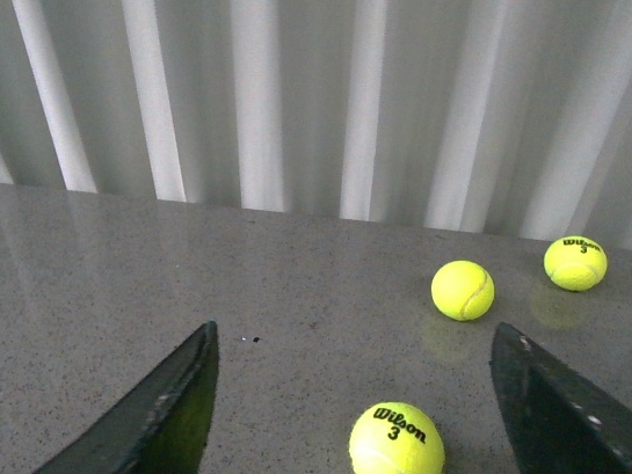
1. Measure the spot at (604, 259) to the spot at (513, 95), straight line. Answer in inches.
9.1
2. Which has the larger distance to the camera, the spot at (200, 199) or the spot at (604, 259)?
spot at (200, 199)
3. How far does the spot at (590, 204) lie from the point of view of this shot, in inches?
25.8
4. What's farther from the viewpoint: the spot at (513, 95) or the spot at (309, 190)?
spot at (309, 190)
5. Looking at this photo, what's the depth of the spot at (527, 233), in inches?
27.5
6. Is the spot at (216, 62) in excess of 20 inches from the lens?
yes
